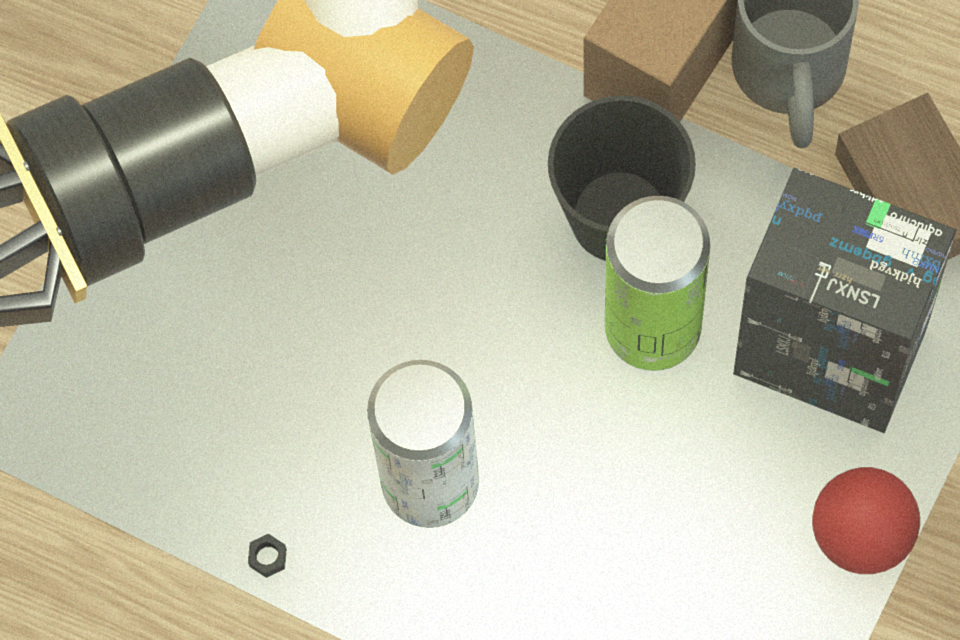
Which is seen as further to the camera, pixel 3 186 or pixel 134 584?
pixel 134 584

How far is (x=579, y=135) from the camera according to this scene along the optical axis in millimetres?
1821

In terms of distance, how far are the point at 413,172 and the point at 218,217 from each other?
0.11m

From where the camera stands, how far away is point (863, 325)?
1683 mm

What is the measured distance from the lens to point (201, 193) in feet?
4.99

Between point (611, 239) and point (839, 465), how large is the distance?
0.20 m

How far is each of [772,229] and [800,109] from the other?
0.449 ft

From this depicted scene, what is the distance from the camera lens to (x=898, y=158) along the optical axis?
72.50 inches

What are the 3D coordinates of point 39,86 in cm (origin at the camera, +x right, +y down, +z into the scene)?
(-24.8, -13.2, 190.4)

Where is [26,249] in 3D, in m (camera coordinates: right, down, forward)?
(-0.203, -0.032, 1.513)

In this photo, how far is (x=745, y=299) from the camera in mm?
1719

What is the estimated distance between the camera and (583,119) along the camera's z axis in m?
1.81

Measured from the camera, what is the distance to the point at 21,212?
6.166ft

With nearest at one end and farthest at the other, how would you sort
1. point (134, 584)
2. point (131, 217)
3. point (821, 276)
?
point (131, 217), point (821, 276), point (134, 584)

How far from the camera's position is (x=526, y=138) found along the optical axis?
6.184ft

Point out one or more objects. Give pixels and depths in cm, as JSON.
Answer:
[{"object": "cup", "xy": [616, 163], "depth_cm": 186.3}, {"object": "can", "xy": [655, 282], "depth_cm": 171.3}]

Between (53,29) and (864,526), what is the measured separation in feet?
1.78

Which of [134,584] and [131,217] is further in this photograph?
[134,584]
